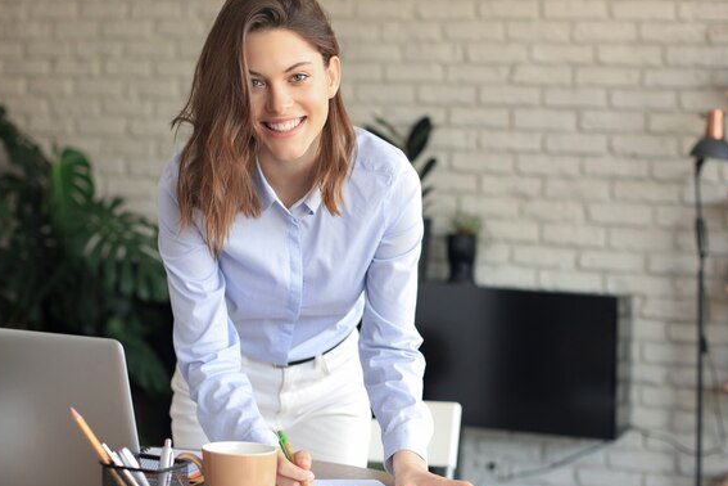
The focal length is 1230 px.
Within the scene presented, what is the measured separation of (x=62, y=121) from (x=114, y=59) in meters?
0.36

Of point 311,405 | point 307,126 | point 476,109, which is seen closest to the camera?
point 307,126

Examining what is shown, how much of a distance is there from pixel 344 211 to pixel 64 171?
8.81 ft

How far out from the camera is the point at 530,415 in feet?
14.0

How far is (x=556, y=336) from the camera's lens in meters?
4.25

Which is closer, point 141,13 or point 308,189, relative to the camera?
point 308,189

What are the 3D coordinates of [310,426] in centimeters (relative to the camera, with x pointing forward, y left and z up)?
(227, 10, -34)

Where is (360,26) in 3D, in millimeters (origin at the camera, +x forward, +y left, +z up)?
(4638, 15, 817)

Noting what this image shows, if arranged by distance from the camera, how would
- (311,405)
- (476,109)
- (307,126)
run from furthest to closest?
(476,109) → (311,405) → (307,126)

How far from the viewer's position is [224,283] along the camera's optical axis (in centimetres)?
210

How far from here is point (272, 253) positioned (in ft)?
6.86

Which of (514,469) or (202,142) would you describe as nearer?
(202,142)

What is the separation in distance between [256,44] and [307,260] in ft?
1.44

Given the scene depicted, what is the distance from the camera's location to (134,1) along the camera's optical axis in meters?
4.98

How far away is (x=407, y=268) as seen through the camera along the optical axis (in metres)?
2.10

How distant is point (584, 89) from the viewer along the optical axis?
14.4 feet

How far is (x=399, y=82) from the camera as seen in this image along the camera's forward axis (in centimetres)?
461

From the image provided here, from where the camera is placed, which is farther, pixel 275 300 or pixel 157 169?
pixel 157 169

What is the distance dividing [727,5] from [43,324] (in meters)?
2.79

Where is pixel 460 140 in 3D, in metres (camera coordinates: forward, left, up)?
(4.53, -0.36, 0.38)

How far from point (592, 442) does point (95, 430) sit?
3.07 m

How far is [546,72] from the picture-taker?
442 cm

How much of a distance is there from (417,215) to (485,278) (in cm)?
244
